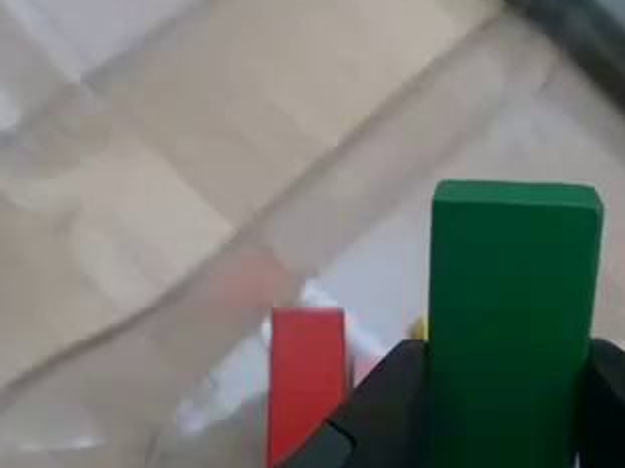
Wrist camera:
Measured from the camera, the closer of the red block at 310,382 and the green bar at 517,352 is the green bar.
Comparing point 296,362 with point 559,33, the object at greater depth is point 559,33.
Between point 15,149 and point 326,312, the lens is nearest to point 326,312.
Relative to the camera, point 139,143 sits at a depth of 257 mm.
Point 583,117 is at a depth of 272 mm.
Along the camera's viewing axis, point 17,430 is 228 mm out.
